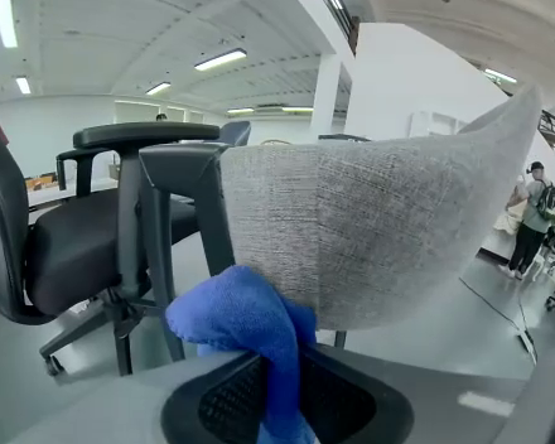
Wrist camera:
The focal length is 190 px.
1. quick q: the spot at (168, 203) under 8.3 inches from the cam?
Yes.
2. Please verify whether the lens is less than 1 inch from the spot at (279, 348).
No.
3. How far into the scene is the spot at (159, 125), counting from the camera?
Roughly 9.8 inches.
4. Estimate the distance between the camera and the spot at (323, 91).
Roughly 101.1 inches.
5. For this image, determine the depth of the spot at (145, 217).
Roughly 6.7 inches.
